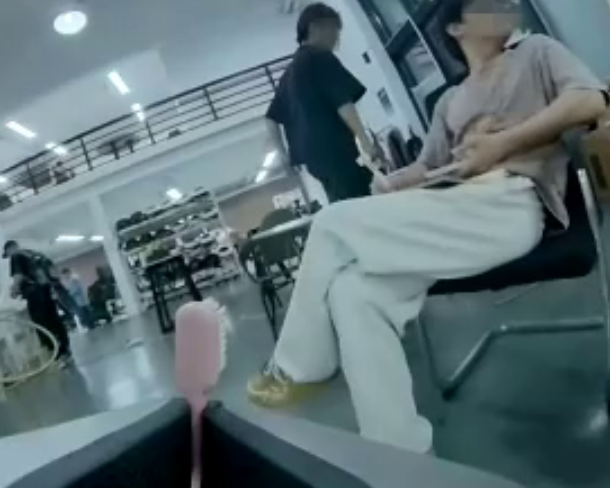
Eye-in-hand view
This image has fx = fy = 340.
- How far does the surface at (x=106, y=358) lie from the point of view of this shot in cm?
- Around 284 centimetres.
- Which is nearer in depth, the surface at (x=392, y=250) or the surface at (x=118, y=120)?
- The surface at (x=392, y=250).
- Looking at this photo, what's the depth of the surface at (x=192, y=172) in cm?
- Around 563 centimetres.
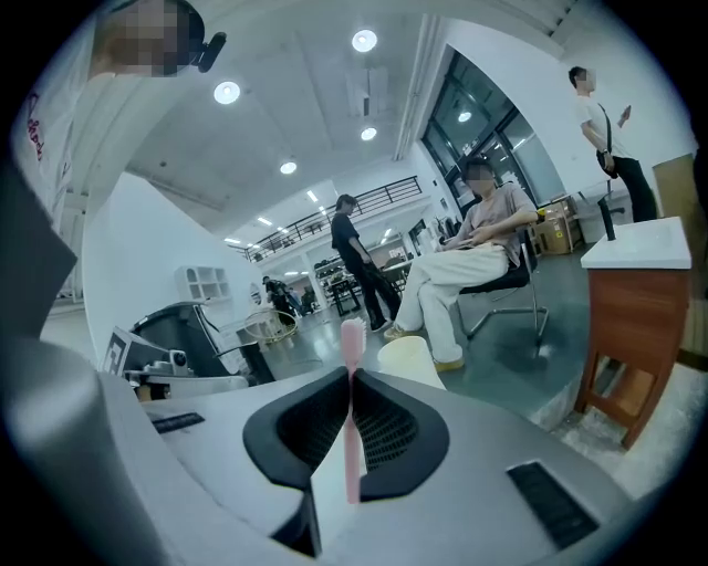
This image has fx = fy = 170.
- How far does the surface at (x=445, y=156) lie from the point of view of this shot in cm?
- Around 409 centimetres.
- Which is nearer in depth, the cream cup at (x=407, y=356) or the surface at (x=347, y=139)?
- The cream cup at (x=407, y=356).
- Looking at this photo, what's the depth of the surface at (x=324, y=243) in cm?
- Around 596 centimetres.
